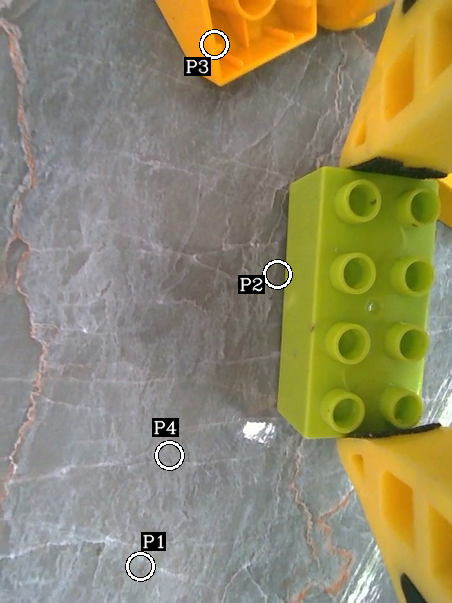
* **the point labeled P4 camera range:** 99 millimeters.
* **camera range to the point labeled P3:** 84 millimeters.
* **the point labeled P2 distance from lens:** 105 millimeters.
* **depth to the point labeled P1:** 98 millimeters.
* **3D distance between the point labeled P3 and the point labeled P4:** 103 millimeters.
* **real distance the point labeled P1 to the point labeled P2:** 88 millimeters.
